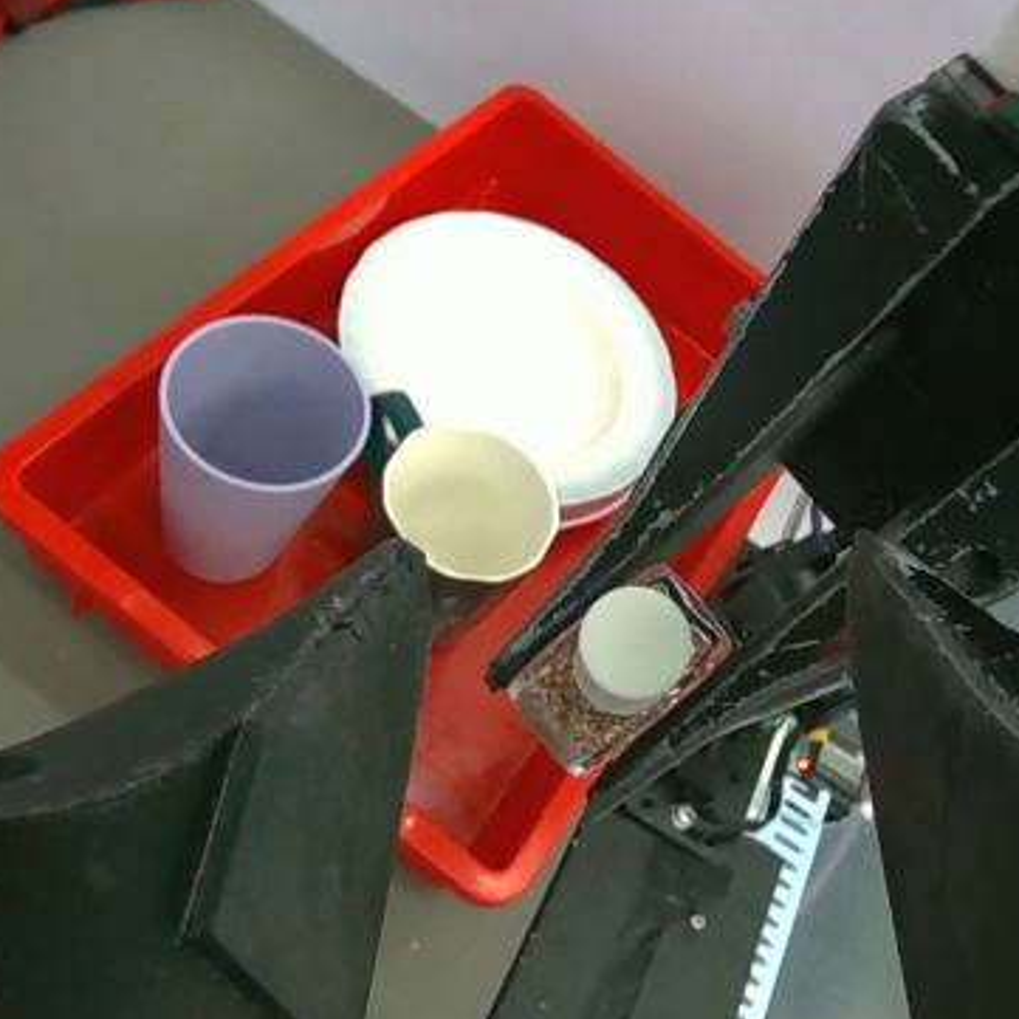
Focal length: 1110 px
Between the lilac cup located at column 263, row 436 and the cream cup located at column 464, row 506, which has the smaller pixel column number, counting from the image's left edge: the lilac cup located at column 263, row 436 or the cream cup located at column 464, row 506? The lilac cup
If the lilac cup located at column 263, row 436 is pushed straight away from the cream cup located at column 464, row 506, which way does the lilac cup located at column 263, row 436 slide in the image, left or right? Left
